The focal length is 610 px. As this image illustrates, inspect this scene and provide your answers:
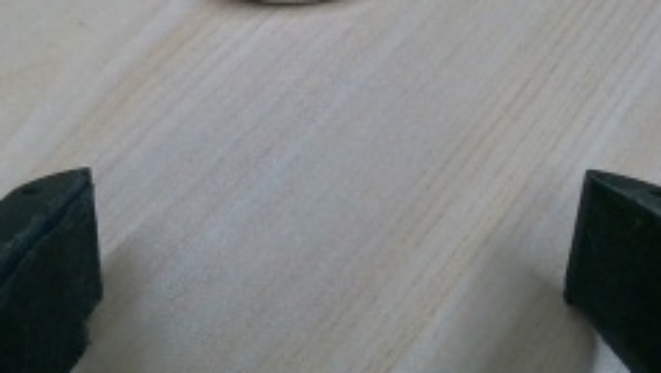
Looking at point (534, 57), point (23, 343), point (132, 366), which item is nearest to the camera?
point (23, 343)

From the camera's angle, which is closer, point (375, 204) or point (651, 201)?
point (651, 201)

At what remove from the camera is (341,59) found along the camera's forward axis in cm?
12.7

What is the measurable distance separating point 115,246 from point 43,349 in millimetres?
36

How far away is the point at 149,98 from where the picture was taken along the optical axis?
120mm

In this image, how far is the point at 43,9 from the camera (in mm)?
127

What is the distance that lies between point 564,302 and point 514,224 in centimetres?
1.6

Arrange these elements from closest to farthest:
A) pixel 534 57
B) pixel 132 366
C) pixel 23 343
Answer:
pixel 23 343 → pixel 132 366 → pixel 534 57

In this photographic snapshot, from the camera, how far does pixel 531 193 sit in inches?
4.59

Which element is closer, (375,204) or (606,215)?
(606,215)

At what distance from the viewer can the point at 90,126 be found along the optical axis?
11.6cm

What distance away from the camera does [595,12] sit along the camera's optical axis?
0.452 ft

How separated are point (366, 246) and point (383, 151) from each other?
2.0 centimetres

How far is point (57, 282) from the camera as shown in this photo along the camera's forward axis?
0.241 ft

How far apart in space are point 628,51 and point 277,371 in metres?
0.100

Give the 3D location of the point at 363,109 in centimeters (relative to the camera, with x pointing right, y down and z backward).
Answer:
(0.6, -1.5, -12.2)

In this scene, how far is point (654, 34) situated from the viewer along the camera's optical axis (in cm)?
13.6

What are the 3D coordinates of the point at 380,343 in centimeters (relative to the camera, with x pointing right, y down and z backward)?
(0.8, 2.6, -10.2)

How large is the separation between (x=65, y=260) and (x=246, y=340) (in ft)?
0.118

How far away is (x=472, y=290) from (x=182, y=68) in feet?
0.235

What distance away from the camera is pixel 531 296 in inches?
4.24

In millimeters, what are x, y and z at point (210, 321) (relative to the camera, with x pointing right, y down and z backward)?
(-20, 23, -101)
